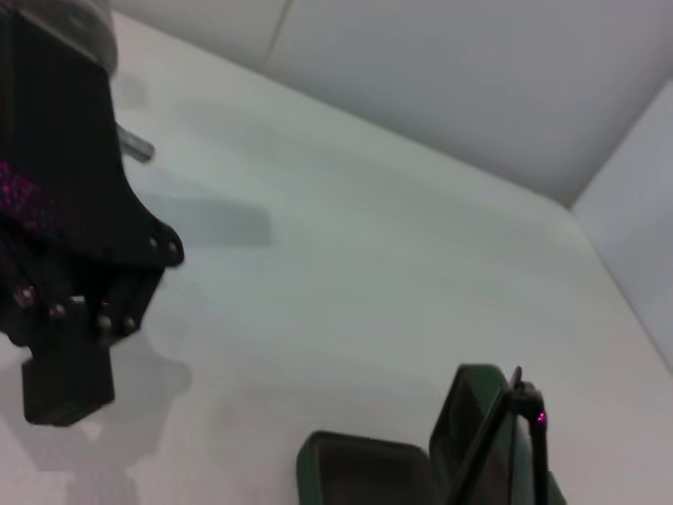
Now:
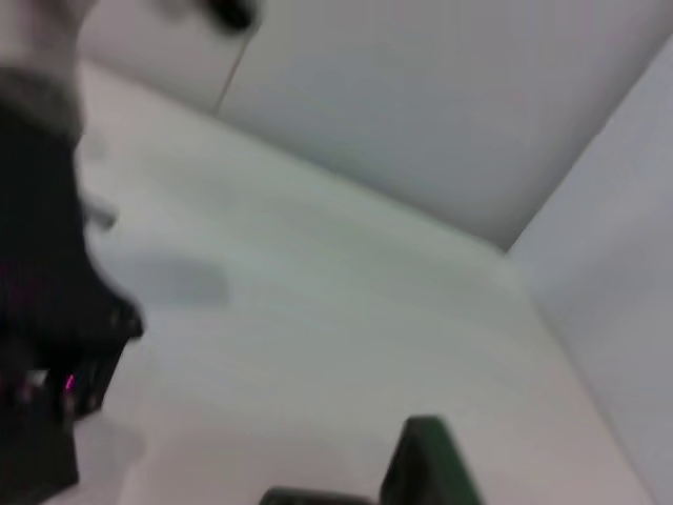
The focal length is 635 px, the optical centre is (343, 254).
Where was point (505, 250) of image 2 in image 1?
[567, 207]
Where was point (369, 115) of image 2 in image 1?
[423, 63]
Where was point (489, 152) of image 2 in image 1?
[551, 100]
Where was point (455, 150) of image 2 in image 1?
[515, 100]
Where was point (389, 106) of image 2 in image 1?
[444, 53]
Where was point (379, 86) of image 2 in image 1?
[433, 31]
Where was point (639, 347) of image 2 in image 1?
out of view
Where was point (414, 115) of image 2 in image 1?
[471, 61]
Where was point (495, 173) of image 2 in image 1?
[558, 123]
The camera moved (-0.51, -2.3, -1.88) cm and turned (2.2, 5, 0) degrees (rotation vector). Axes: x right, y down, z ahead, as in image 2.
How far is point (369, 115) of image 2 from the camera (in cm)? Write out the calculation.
Same point in image 1: (423, 63)
Lens distortion: small
Corrected for the turn = (423, 63) rotated by (-2.2, -5, 0) degrees = (367, 91)
Disparity in y = 91 - 115 = -24 px
Pixels from centre = 91 - 254 = -163 px
Depth = (focal length × move down - pixels from centre × move ahead) / disparity = (635 × (-2.3) - (-163) × (-1.88)) / (-24) = (-1460.5 - 306.44) / (-24) = -1766.94 / (-24) = 73.6 cm
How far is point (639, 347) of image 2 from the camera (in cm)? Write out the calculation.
Same point in image 1: out of view, so can't triangulate
Depth by eye ≈ 61.3 cm
